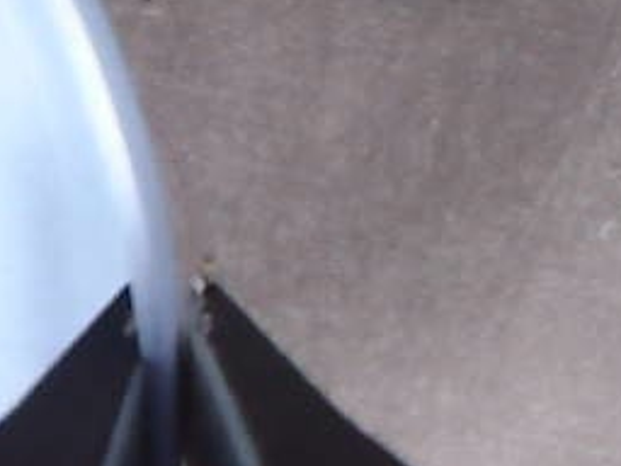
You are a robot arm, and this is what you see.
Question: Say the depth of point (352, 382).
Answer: The distance from the camera to point (352, 382) is 30.4cm.

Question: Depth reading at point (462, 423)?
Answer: From the lens, point (462, 423) is about 30.0cm away.

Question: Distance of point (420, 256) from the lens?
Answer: The depth of point (420, 256) is 30.6cm.

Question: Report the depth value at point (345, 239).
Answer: The distance from the camera to point (345, 239) comes out to 30.8cm.

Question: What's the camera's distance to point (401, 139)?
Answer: Measured from the camera, point (401, 139) is 31.0cm away.

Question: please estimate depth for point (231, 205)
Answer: From the viewpoint of this photo, point (231, 205) is 31.3cm away.

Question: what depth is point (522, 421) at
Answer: The scene depth at point (522, 421) is 29.8cm.

